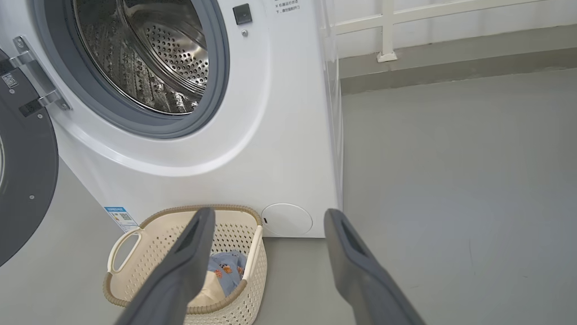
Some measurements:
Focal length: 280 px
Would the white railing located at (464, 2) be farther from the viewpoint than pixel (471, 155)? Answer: yep
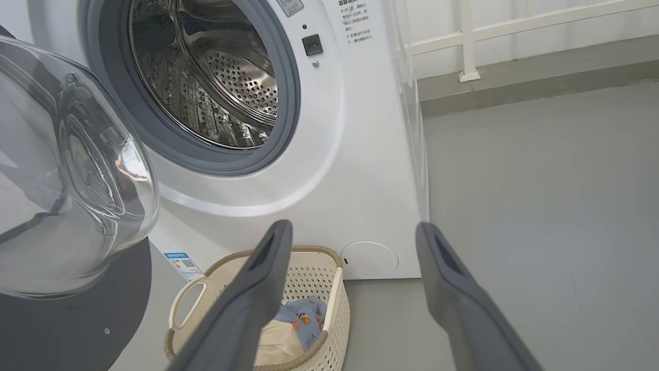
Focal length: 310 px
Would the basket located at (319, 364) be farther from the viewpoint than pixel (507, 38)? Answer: nope
